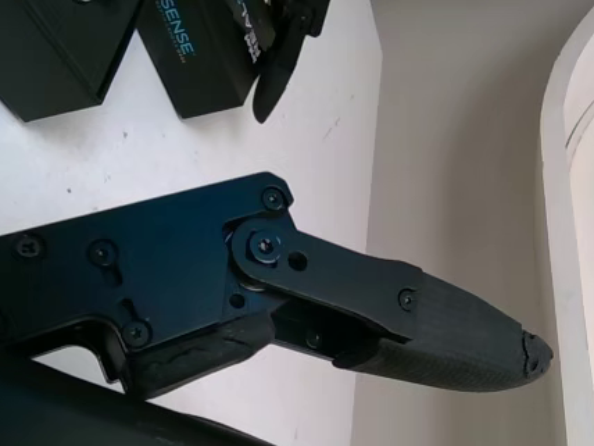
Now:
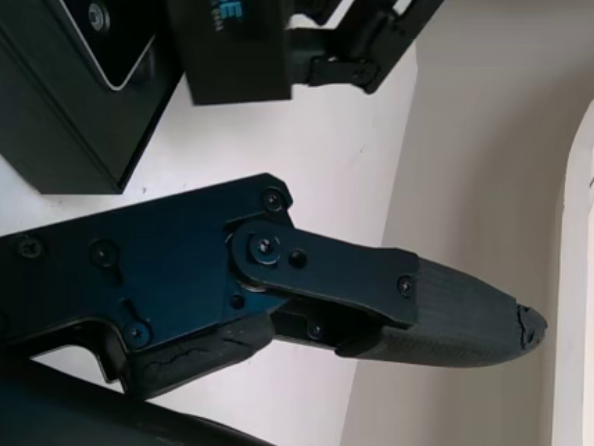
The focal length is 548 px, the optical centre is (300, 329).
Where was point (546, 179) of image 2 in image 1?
[522, 142]
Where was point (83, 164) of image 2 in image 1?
[62, 77]
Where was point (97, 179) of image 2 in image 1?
[77, 92]
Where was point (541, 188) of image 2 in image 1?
[519, 150]
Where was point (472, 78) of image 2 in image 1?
[439, 56]
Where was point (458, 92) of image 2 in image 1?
[427, 70]
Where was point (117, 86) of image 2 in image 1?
out of view
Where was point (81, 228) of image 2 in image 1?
on the gripper
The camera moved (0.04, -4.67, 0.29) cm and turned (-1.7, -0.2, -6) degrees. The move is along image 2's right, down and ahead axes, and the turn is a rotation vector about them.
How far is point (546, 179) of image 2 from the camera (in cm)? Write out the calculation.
In image 1: (522, 142)
Lens distortion: small
Without the rotation = (522, 142) rotated by (1.7, 0.2, 6) degrees = (546, 148)
Shift in y = 148 − 179 = -31 px
Pixels from centre = 148 − 329 = -181 px
Depth = (focal length × move down − pixels from centre × move ahead) ÷ shift = (548 × (-4.67) − (-181) × 0.29) ÷ (-31) = (-2559.16 − (-52.49)) ÷ (-31) = -2506.67 ÷ (-31) = 80.9 cm
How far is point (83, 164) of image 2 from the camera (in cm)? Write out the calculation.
In image 1: (62, 77)
Lens distortion: small
Without the rotation = (62, 77) rotated by (1.7, 0.2, 6) degrees = (90, 34)
Shift in y = 34 − 164 = -130 px
Pixels from centre = 34 − 329 = -295 px
Depth = (focal length × move down − pixels from centre × move ahead) ÷ shift = (548 × (-4.67) − (-295) × 0.29) ÷ (-130) = (-2559.16 − (-85.55)) ÷ (-130) = -2473.61 ÷ (-130) = 19.0 cm
